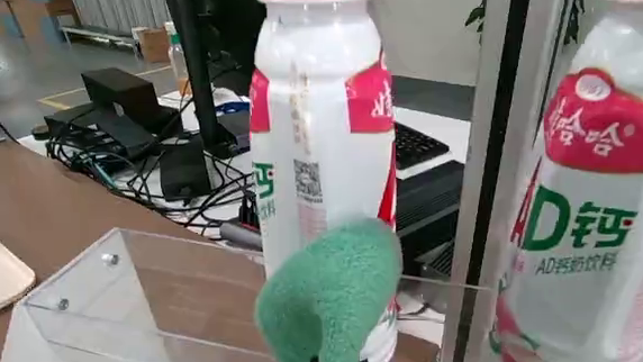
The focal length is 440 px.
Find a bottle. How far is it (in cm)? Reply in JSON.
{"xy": [320, 93], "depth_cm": 14.2}
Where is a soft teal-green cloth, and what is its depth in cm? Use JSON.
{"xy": [320, 305], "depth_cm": 14.4}
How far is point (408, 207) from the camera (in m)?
0.622
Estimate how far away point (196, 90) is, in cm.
89.8
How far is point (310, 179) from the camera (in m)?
0.156
